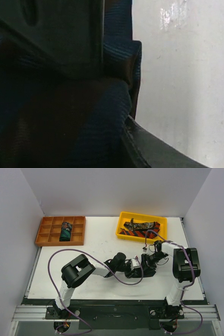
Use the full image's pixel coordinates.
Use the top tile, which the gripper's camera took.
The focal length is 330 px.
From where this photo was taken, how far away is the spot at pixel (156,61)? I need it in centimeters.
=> 17.0cm, roughly.
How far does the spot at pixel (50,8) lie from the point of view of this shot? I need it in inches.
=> Maybe 3.9in.
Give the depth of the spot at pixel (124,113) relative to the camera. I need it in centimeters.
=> Around 11.6cm.
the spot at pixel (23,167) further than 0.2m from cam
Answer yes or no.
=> no
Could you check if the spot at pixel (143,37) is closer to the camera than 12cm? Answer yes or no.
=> no
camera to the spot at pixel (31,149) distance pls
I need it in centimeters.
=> 10.2cm, roughly.
